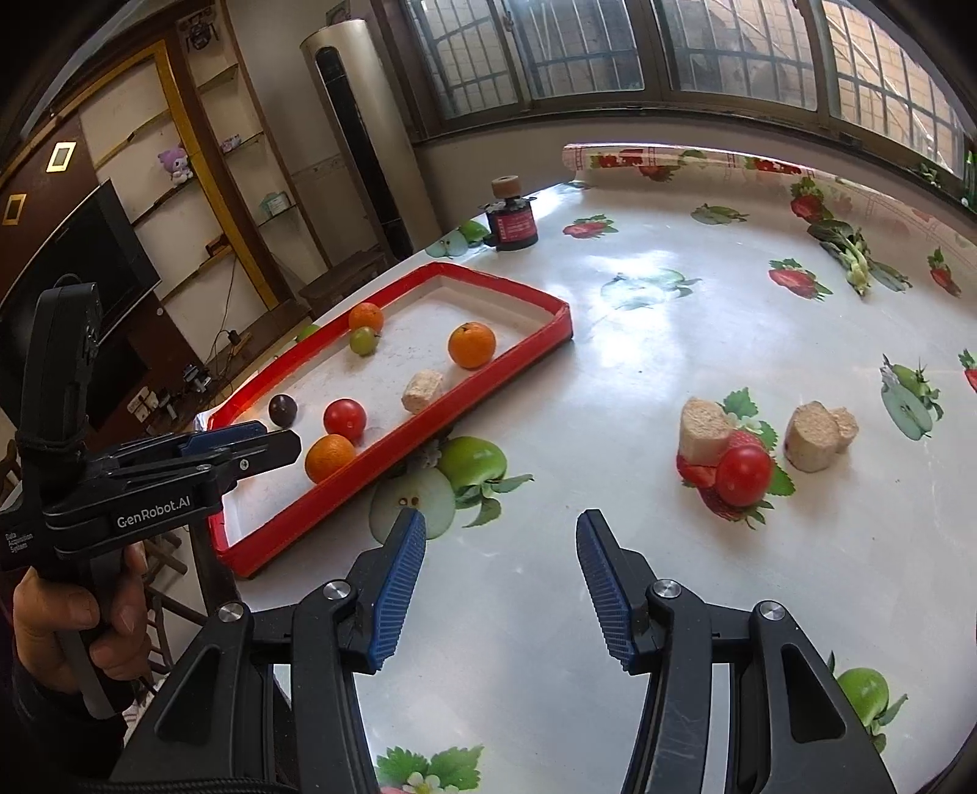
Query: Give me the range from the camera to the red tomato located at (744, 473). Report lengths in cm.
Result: 15.1 cm
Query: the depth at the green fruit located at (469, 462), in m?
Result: 0.230 m
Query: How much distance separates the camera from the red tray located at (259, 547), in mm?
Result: 182 mm
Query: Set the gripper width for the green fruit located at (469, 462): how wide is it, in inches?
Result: 1.6 in
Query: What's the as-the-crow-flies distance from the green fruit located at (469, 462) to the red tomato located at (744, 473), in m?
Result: 0.157 m
